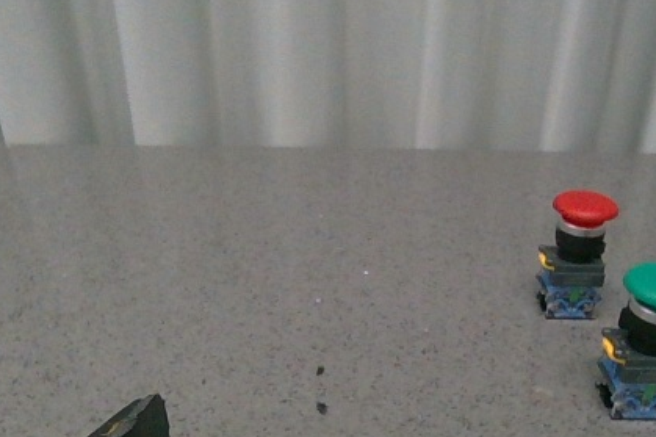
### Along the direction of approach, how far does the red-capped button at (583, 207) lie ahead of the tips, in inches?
about 11 in

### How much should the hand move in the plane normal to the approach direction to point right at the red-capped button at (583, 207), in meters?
right: 0.13 m; down: 0.08 m

